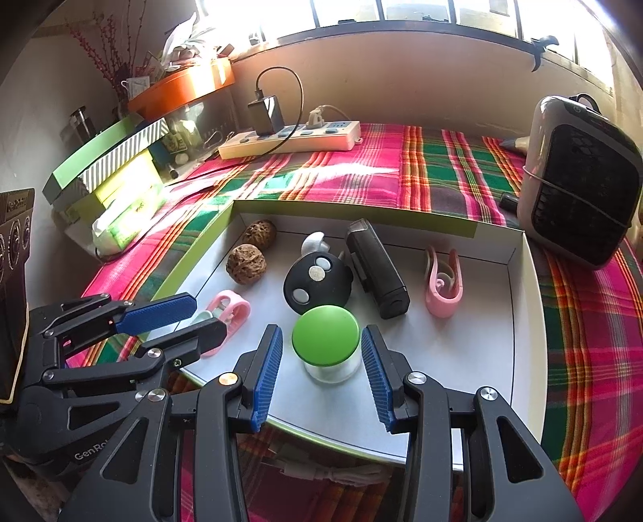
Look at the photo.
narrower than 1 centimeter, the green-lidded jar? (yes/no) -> no
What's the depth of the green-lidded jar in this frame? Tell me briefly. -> Somewhere near 11.4 centimeters.
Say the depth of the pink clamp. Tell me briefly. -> 13.5 centimeters.
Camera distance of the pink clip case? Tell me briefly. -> Somewhere near 14.9 centimeters.
